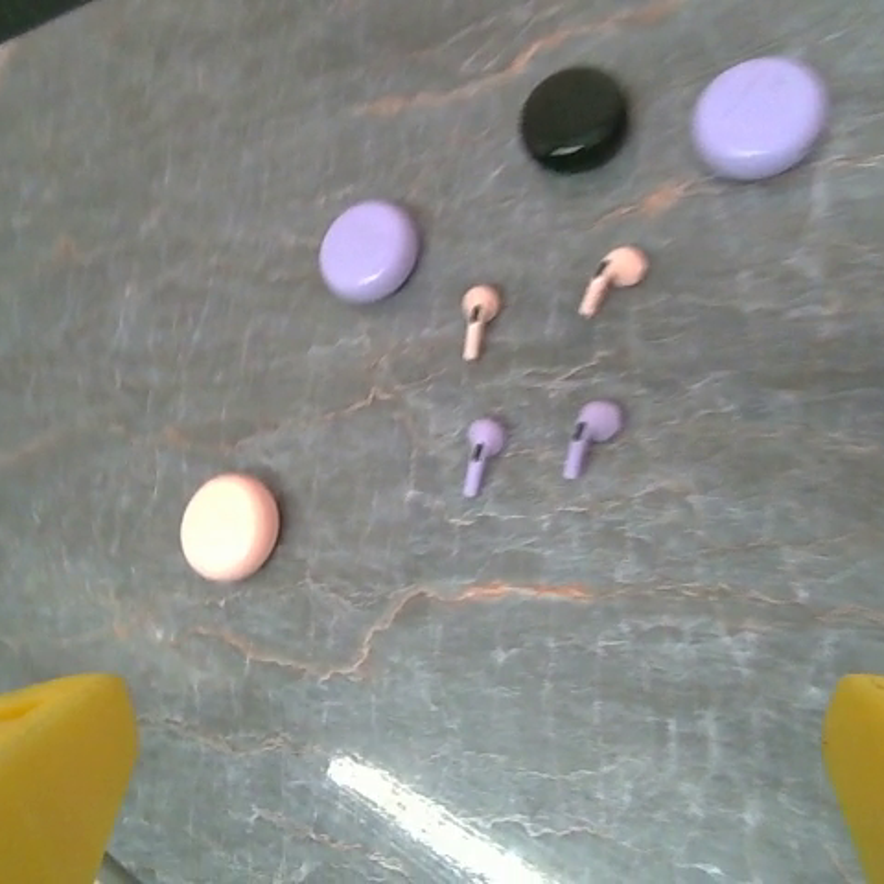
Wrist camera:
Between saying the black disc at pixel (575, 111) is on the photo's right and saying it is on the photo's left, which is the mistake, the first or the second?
The second
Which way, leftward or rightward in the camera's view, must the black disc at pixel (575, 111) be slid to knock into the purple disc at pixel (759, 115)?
Rightward
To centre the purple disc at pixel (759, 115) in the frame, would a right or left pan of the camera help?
Right
